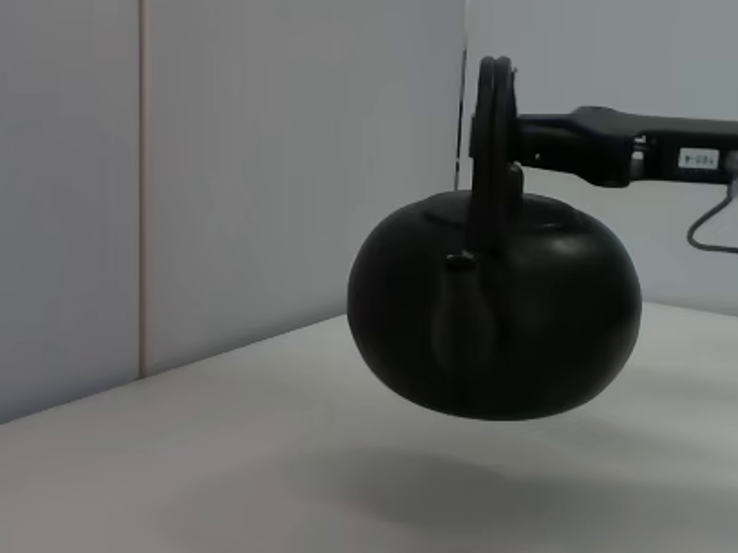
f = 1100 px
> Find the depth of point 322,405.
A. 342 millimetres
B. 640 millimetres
B
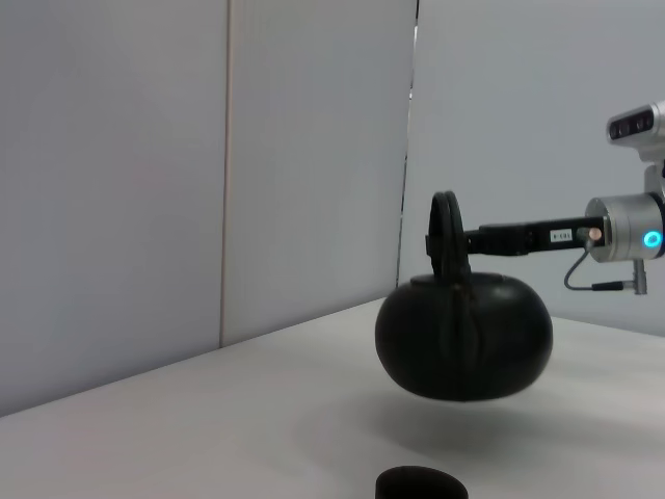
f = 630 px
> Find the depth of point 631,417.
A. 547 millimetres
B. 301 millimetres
A
